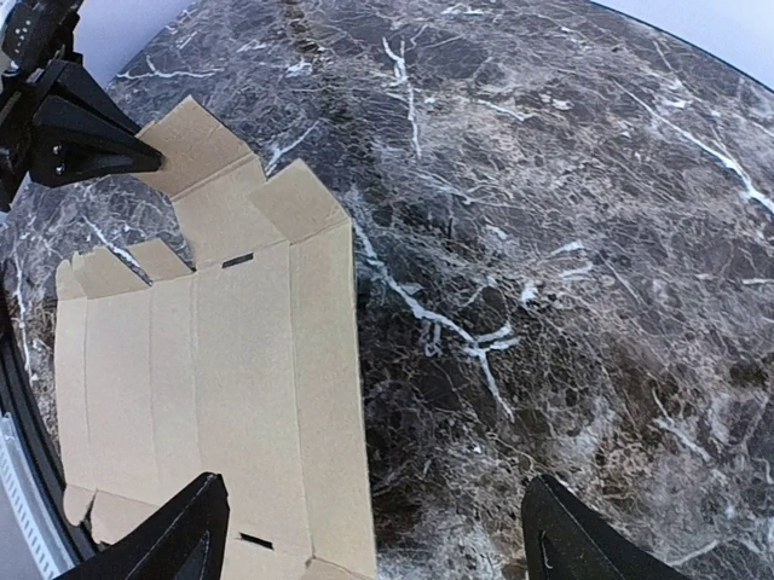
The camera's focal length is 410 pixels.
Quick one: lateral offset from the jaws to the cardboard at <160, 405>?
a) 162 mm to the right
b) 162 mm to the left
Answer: b) 162 mm to the left
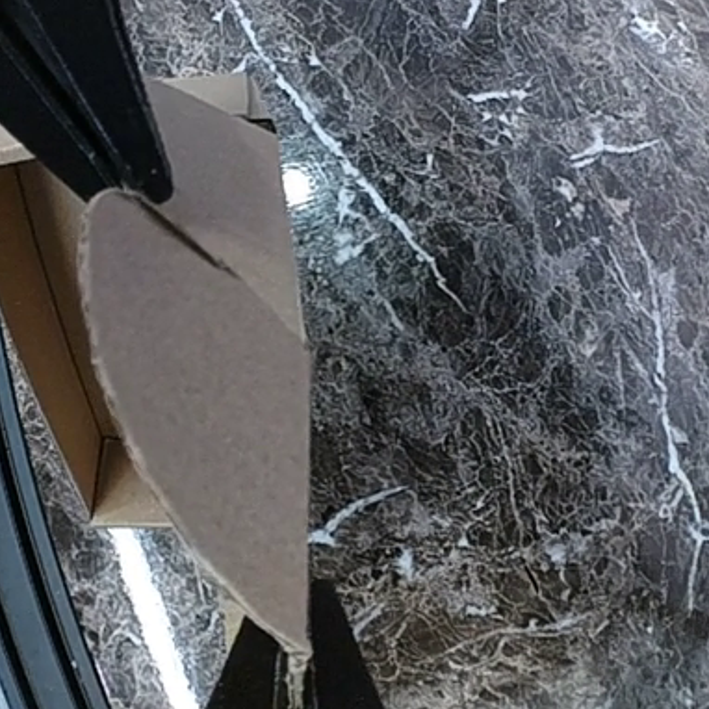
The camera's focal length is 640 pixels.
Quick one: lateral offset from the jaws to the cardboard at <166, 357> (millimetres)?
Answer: 14 mm to the left
